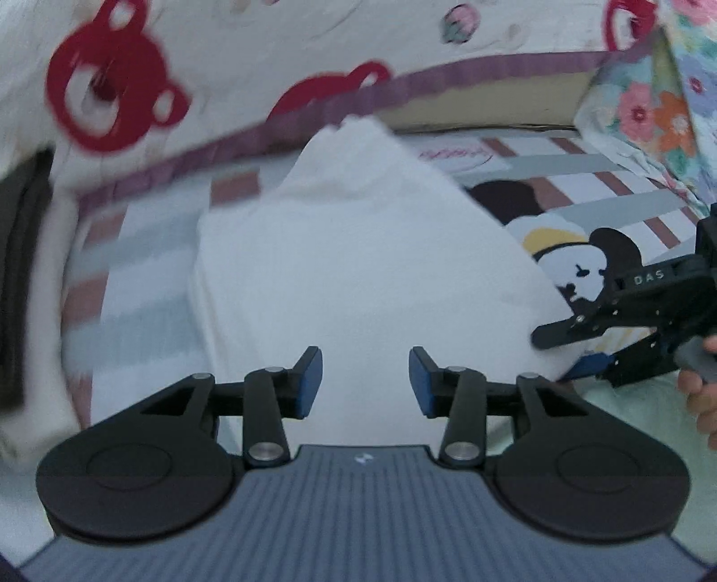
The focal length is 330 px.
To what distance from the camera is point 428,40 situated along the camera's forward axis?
39.9 cm

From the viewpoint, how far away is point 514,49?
1.390 ft

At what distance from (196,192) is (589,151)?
70.9 centimetres

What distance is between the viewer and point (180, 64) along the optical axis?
32.9cm

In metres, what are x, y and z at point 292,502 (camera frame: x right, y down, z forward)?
(-0.012, 0.039, 0.048)

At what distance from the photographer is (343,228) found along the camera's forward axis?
29.7 centimetres

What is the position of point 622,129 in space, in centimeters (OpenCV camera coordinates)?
(58.9, -34.2, 52.5)

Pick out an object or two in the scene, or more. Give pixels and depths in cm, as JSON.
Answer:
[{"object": "striped bed sheet", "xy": [135, 251], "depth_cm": 33.0}]

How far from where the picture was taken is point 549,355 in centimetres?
20.7

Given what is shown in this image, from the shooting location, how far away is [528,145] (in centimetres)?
51.0

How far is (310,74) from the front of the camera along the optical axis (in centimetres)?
40.2

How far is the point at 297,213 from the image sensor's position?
307 mm

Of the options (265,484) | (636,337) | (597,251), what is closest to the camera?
(265,484)

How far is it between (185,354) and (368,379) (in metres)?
0.156

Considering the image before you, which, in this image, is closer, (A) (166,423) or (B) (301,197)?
(A) (166,423)

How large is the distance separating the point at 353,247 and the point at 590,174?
470 millimetres

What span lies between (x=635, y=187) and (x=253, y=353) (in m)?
0.665

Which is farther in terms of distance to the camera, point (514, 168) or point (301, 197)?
point (514, 168)
